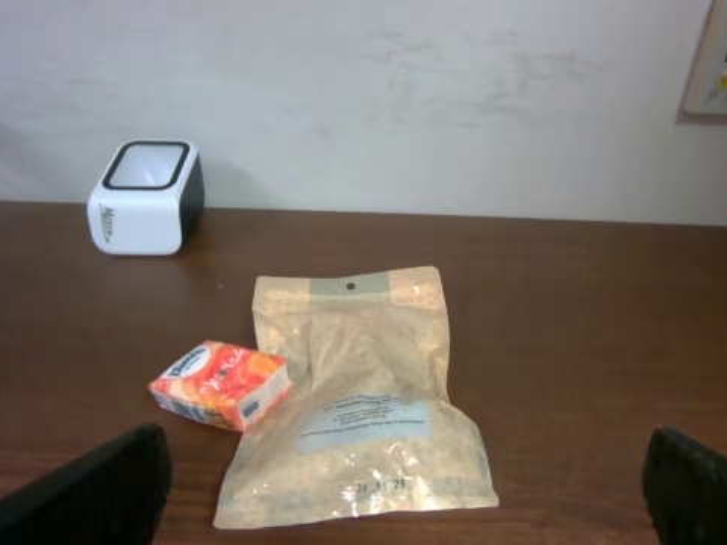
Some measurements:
- On which side of the packet at pixel (224,383), left or right as the camera sees it, should a brace go so it doesn't tip when the gripper pulls it sideways?
= right
- Sweeping the packet at pixel (224,383) farther from the beige pouch: fingers go on which side of the packet at pixel (224,383), left or right, in the camera view?
= right
